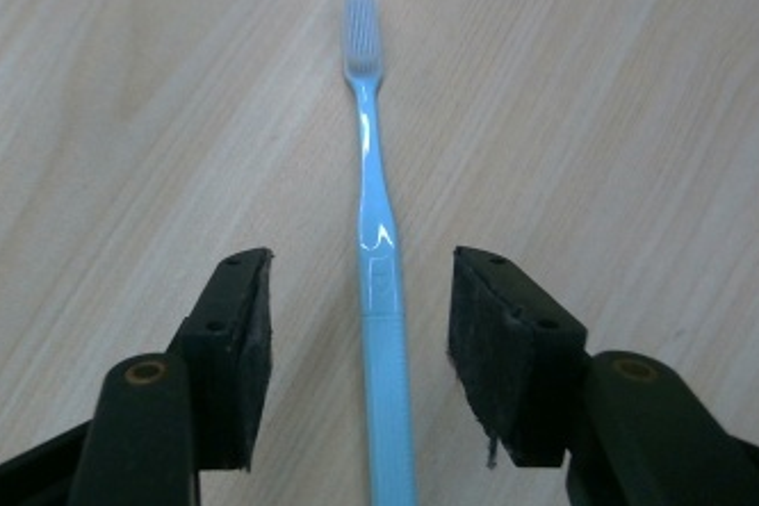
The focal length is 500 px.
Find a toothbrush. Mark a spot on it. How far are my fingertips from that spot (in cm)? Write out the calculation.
Where the fingertips would meet: pixel (366, 284), depth ~ 11.4 cm
Toothbrush: pixel (379, 256), depth ~ 15.1 cm
Ahead = object depth - fingertip depth = 15.1 - 11.4 = 3.7 cm
Right of the fingertips ~ 0.7 cm
Down from the fingertips ~ -0.6 cm
Straight-line distance = sqrt(ahead**2 + right**2 + down**2) = sqrt(3.7**2 + 0.7**2 + (-0.6)**2) = 3.8 cm
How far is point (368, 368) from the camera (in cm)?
14.7
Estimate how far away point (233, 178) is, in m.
0.16
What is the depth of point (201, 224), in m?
0.16
